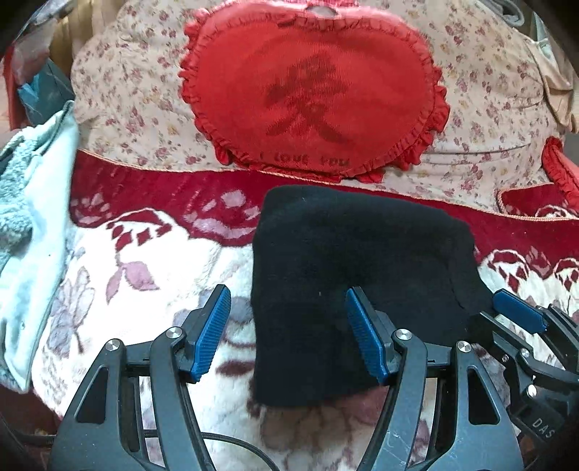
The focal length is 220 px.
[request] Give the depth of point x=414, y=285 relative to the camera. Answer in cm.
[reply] About 14.6 centimetres.
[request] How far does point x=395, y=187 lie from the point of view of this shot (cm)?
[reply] About 37.4 centimetres.
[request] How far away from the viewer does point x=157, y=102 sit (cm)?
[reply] About 34.6 centimetres.
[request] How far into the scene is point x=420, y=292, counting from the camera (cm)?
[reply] About 14.3 centimetres.
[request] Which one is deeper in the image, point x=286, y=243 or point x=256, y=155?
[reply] Point x=256, y=155.
